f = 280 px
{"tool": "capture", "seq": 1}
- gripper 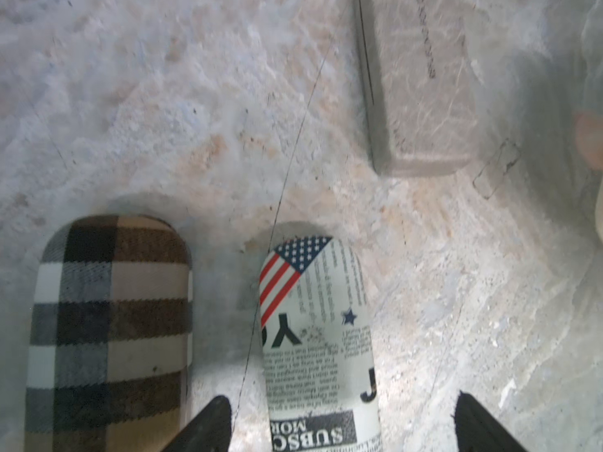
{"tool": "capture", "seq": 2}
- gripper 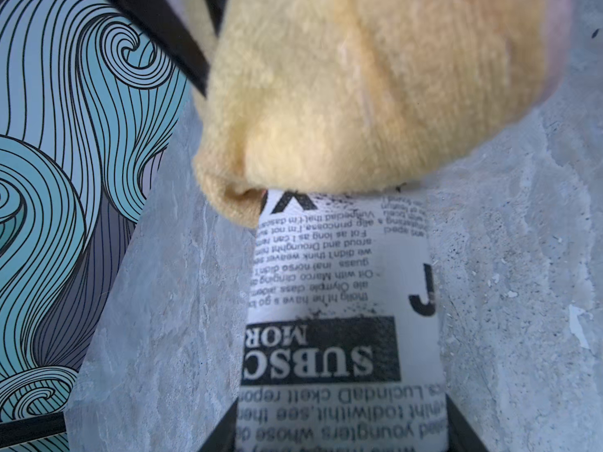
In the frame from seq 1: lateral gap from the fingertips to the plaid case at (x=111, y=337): left 103 mm
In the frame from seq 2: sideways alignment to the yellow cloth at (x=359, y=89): right 3 mm
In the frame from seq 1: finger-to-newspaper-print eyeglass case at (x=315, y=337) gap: 55 mm
